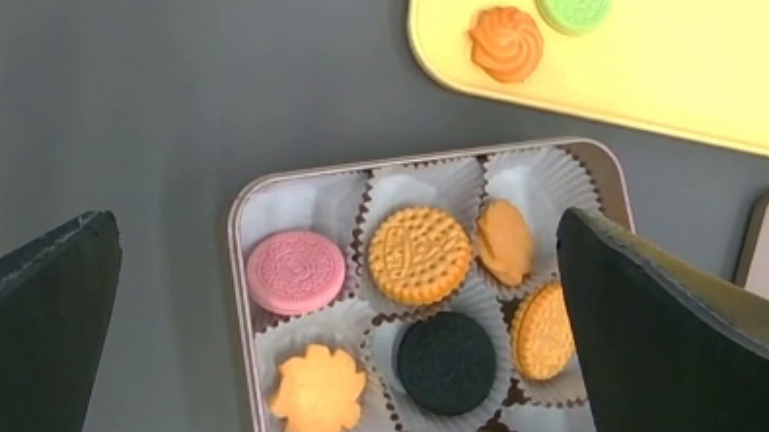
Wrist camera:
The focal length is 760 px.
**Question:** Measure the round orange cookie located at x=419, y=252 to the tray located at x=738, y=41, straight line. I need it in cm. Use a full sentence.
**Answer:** From the round orange cookie located at x=419, y=252 to the tray located at x=738, y=41 it is 25 centimetres.

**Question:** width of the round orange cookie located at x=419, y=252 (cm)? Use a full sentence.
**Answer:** The breadth of the round orange cookie located at x=419, y=252 is about 5 centimetres.

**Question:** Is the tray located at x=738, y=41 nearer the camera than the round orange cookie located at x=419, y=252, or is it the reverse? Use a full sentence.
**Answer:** Of the round orange cookie located at x=419, y=252 and the tray located at x=738, y=41, the one nearer the lens is the round orange cookie.

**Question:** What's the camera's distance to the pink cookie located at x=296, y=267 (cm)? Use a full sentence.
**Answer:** The depth of the pink cookie located at x=296, y=267 is 34 centimetres.

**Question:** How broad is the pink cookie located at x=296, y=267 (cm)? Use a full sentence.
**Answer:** The width across the pink cookie located at x=296, y=267 works out to 4 centimetres.

